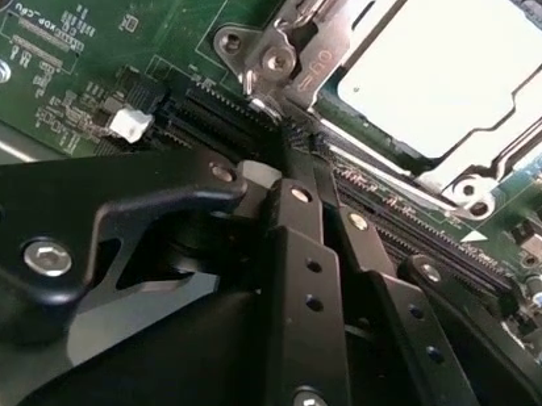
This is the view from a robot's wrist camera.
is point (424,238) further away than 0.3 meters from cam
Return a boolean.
false
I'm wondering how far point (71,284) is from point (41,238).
Approximately 0.009 meters.
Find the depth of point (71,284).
Somewhere near 0.068 meters.
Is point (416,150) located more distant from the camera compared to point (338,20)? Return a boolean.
true
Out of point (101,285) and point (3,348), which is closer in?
Point (3,348).
